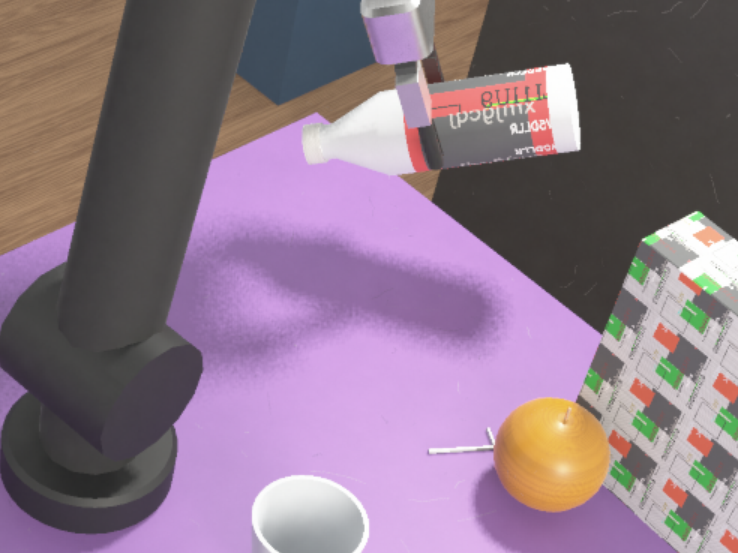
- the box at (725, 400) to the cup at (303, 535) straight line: 28 centimetres.
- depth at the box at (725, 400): 111 centimetres.
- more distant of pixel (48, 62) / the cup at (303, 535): Pixel (48, 62).
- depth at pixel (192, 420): 119 centimetres.
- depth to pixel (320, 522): 109 centimetres.
